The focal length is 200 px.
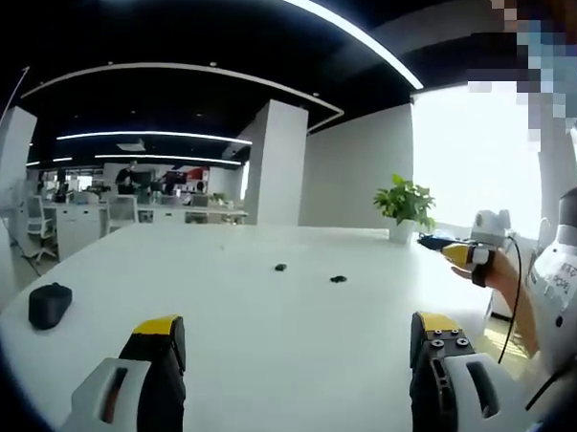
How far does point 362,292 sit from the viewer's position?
13.08 inches

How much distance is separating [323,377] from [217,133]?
5650 millimetres

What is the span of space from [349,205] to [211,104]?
3.446 m

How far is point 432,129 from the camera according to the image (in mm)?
2037

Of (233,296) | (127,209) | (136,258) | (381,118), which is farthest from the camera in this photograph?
(381,118)

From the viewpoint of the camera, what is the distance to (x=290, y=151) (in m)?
4.014

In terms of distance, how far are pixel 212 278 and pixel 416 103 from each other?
3.268m

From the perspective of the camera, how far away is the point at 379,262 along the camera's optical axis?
551mm

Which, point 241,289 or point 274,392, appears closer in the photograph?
point 274,392

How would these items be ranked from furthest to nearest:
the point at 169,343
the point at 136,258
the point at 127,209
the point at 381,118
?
the point at 381,118, the point at 127,209, the point at 136,258, the point at 169,343

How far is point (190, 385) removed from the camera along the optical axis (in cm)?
10.4

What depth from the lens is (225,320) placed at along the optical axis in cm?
21.6

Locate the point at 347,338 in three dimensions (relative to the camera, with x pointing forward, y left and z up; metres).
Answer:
(0.195, -0.068, -0.140)

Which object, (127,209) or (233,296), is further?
(127,209)

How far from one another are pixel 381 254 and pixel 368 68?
9.236 ft

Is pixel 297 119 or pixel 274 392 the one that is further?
pixel 297 119

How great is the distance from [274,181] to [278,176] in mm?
139

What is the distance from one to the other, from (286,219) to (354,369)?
401.7 centimetres

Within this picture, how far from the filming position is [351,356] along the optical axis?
16.2 centimetres

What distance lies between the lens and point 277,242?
29.70 inches

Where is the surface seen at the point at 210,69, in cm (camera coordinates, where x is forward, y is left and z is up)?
(220.5, 112.3, 212.9)

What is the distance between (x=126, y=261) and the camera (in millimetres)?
335

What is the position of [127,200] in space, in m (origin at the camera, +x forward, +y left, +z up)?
(1.856, 1.916, 0.212)
